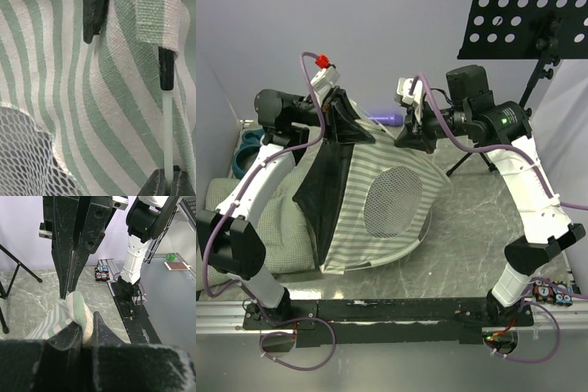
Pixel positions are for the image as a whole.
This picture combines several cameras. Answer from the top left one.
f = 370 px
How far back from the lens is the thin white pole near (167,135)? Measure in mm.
roughly 134mm
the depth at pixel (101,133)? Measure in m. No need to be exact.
roughly 0.16m
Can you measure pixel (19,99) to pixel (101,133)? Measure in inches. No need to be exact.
roughly 3in
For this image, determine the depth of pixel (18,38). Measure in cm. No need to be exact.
roughly 20cm
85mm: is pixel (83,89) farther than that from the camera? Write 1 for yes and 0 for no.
1
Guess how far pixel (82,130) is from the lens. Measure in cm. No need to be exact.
roughly 17cm
